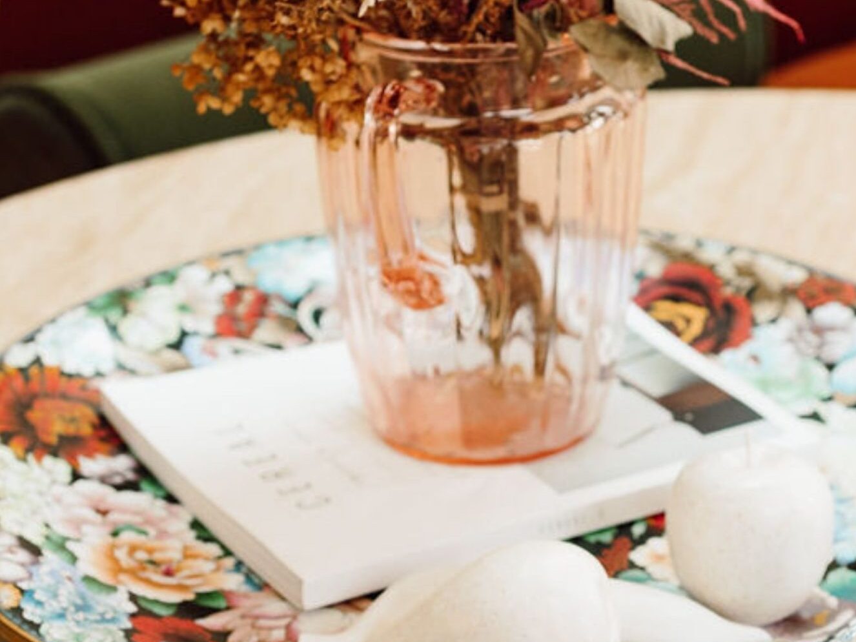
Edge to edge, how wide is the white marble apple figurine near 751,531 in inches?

2.5in

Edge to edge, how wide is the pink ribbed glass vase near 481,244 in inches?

4.4in

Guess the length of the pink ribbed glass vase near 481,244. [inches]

6.2in

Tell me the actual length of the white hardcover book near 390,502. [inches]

10.1in

